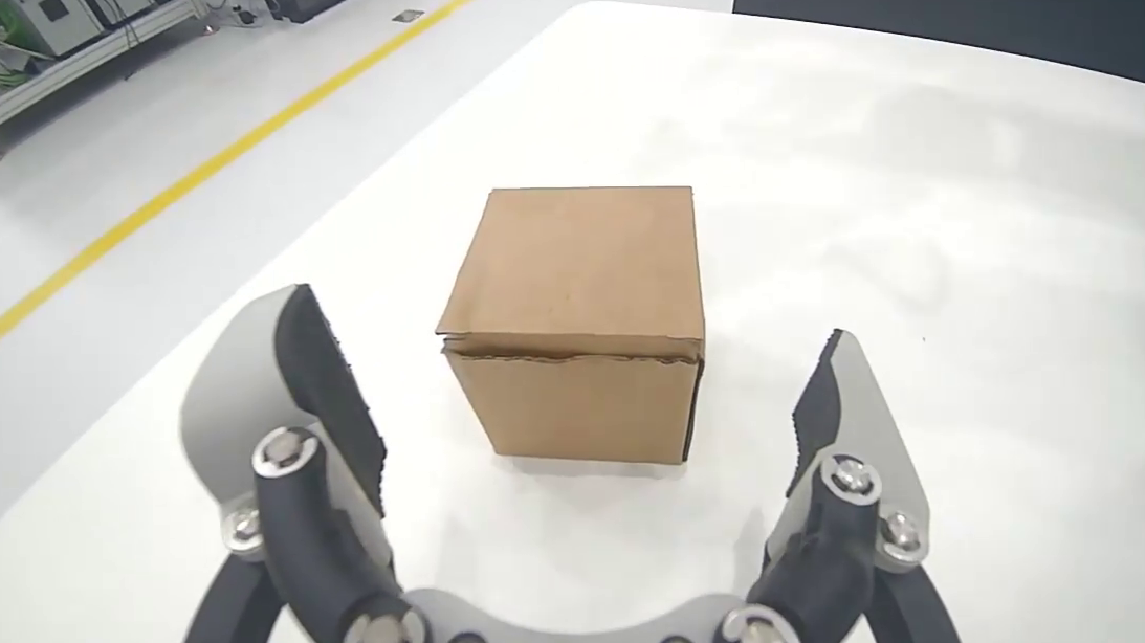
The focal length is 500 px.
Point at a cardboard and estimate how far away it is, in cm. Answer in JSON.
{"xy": [572, 325], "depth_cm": 15.1}
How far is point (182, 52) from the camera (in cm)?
235.0
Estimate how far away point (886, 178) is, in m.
0.308
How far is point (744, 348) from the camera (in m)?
0.243
